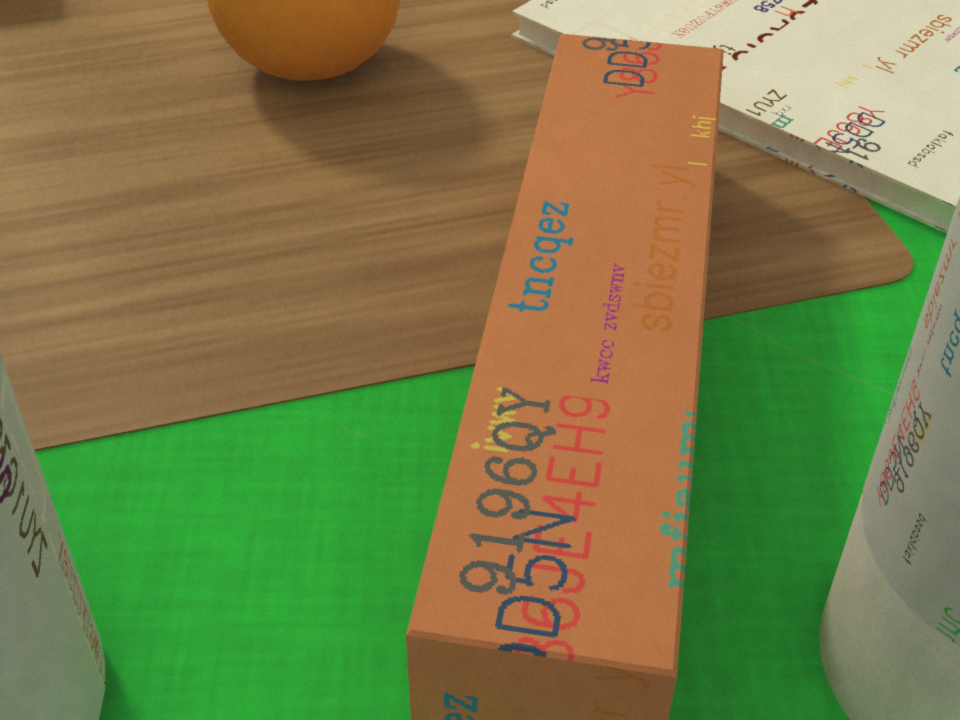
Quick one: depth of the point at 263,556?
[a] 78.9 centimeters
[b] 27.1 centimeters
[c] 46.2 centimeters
b
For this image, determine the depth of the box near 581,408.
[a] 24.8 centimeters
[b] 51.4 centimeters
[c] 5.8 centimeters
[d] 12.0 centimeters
a
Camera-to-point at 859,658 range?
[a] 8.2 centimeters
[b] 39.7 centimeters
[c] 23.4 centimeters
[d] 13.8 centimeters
c
